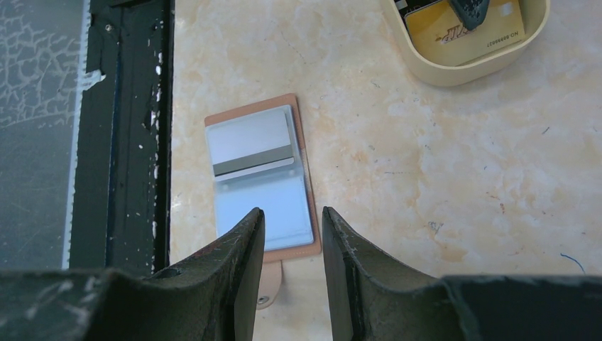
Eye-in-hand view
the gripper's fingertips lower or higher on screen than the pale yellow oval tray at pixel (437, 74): Lower.
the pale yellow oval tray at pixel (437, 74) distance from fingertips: 7 inches.
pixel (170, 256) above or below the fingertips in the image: Below.
